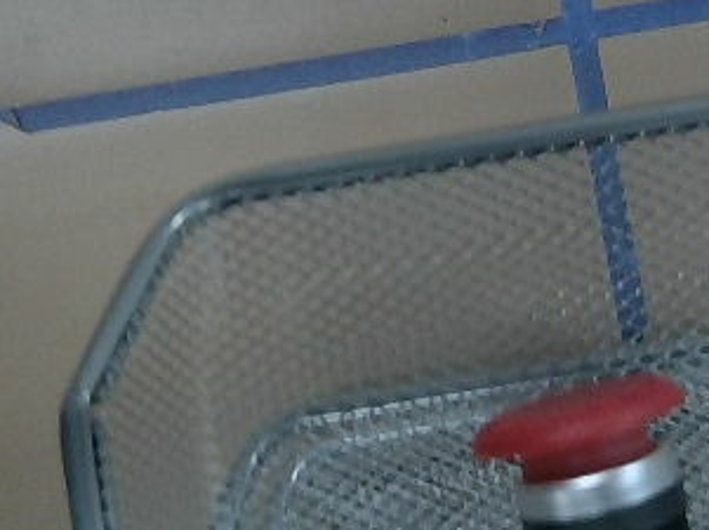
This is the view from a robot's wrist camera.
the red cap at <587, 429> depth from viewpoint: 23.0 cm
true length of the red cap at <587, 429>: 5.0 cm
